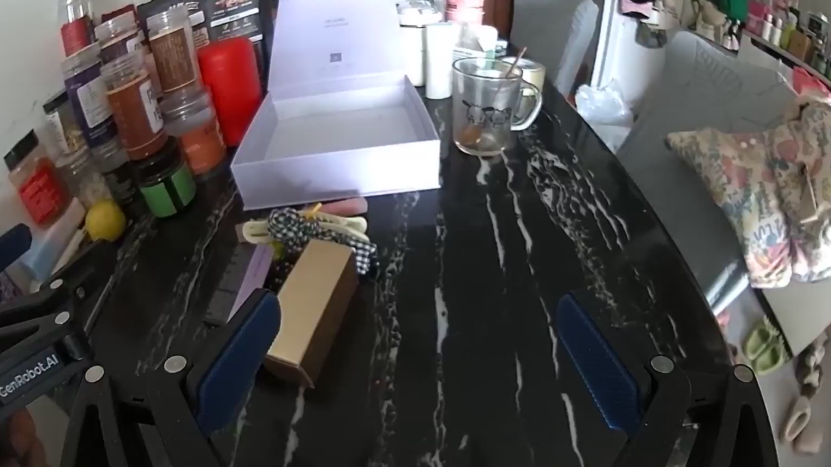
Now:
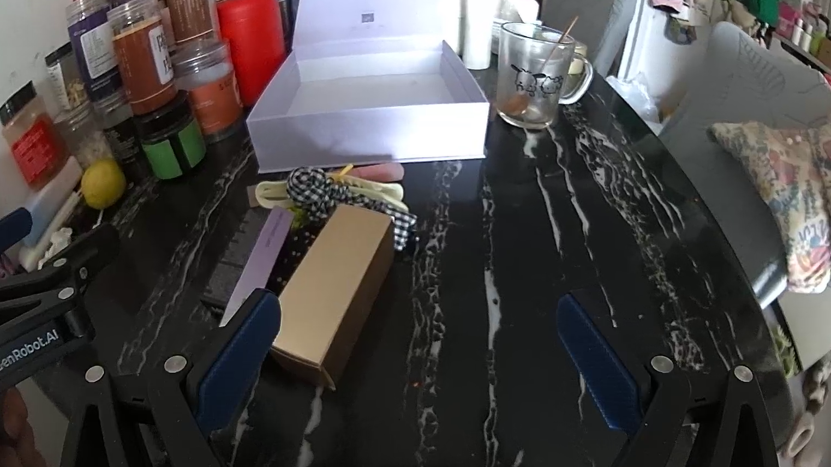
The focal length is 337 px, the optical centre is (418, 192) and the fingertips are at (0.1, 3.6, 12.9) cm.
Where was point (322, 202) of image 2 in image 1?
[297, 238]
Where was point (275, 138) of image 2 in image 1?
[256, 180]
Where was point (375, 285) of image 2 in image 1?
[343, 303]
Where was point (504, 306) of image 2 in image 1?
[452, 317]
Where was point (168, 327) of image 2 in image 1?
[175, 346]
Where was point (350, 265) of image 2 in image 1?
[321, 286]
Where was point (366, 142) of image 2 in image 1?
[335, 179]
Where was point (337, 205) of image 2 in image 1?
[309, 240]
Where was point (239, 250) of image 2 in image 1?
[232, 279]
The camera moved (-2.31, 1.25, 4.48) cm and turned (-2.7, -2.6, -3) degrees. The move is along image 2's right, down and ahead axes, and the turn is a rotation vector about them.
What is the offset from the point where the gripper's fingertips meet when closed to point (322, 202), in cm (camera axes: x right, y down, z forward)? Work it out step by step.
Match in image 1: (297, 238)
Lens distortion: too large to triangulate
Depth by eye: about 20.9 cm
Right of the camera: about -6.2 cm
Down from the camera: about 0.7 cm
Offset = (right, down, depth) - fingertips = (-6.2, 0.7, 20.9) - (0.1, 3.6, 12.9) = (-6.3, -2.9, 8.0) cm
Between the fingers? no
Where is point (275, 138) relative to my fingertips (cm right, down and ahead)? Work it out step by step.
Match in image 1: (256, 180)
Lens distortion: too large to triangulate
Depth by eye: about 27.9 cm
Right of the camera: about -12.7 cm
Down from the camera: about -4.8 cm
Offset = (right, down, depth) - fingertips = (-12.7, -4.8, 27.9) - (0.1, 3.6, 12.9) = (-12.8, -8.4, 15.0) cm
Between the fingers? no
